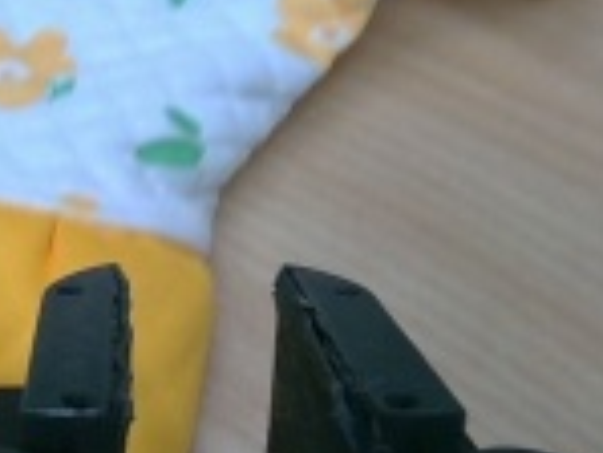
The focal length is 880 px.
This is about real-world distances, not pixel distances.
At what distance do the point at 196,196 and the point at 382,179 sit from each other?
0.138ft

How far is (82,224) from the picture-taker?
0.158 meters

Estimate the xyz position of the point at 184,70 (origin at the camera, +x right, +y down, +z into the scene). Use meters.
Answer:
(-0.025, -0.033, 0.188)

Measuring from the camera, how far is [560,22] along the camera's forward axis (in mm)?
227

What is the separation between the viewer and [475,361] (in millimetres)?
171

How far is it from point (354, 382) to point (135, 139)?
0.106m

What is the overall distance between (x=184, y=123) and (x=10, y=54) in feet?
0.142

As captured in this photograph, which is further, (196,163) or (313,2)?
(313,2)

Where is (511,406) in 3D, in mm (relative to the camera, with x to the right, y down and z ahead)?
(37, 33, 167)

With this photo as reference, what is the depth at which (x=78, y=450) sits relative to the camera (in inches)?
2.71

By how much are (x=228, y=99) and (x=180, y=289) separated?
47 millimetres

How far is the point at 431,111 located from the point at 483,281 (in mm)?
44

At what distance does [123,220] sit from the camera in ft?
0.531

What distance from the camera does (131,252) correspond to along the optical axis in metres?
0.159

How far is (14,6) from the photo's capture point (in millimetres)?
196

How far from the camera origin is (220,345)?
0.546 feet

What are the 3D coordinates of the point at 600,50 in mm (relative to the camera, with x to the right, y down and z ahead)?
(67, -40, 222)

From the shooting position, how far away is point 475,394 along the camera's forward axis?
0.167 metres

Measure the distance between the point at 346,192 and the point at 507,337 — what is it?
43mm
